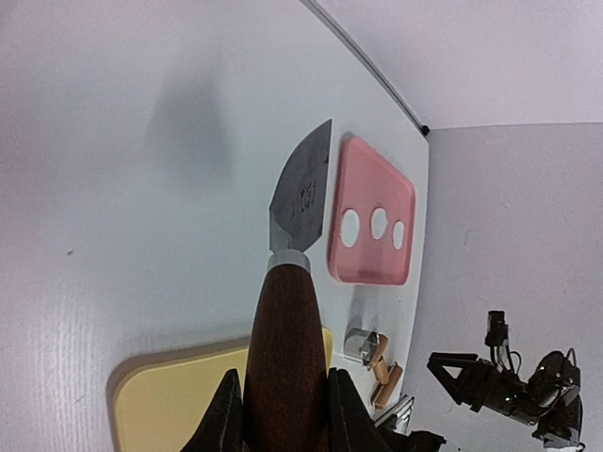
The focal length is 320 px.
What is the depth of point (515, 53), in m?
0.425
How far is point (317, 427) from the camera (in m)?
0.064
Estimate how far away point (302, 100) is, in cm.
38.6
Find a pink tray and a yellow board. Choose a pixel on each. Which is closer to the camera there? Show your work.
Pink tray: at (369, 184), depth ~ 52.1 cm
Yellow board: at (162, 399), depth ~ 24.1 cm
Compare the depths: 24.1 < 52.1
Closer: yellow board
